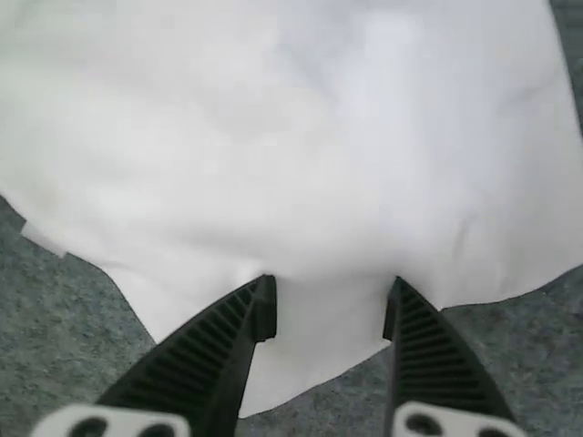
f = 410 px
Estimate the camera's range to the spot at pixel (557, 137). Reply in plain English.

I'd estimate 117 mm.

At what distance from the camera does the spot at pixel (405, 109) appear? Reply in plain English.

Its depth is about 118 mm.

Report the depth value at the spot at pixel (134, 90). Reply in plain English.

Looks like 123 mm.

